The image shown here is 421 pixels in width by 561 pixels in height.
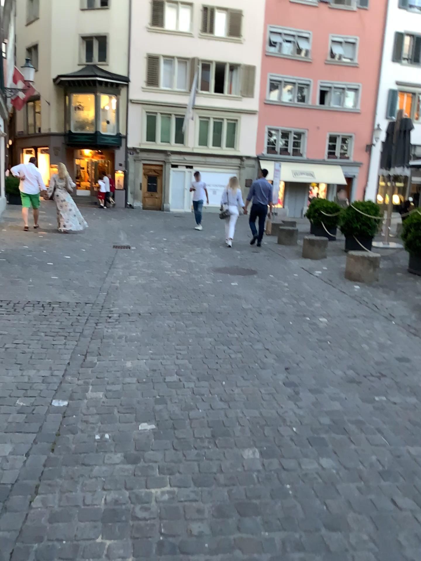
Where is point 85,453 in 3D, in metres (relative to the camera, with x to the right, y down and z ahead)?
(-0.61, 0.88, 2.29)

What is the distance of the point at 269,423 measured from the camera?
2648 mm

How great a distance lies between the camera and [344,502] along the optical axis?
6.59ft

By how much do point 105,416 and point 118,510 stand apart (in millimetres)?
816

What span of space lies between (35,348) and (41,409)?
103cm

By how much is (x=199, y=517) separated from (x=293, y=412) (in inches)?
42.9

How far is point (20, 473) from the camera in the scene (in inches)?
83.5

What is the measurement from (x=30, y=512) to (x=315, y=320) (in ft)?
11.6

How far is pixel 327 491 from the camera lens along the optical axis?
207cm

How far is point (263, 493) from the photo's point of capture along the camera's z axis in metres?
2.04

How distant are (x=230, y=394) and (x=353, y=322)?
2360 millimetres

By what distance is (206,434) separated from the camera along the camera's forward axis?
2.50 metres

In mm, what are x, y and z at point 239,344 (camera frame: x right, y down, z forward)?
(252, 598, 3982)

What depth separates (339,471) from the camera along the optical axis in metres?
2.23

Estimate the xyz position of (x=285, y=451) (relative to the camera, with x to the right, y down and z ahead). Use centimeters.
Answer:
(38, 90, 237)

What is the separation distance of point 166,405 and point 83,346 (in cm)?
123

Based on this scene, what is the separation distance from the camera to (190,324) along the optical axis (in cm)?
448

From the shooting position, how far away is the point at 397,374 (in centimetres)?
350
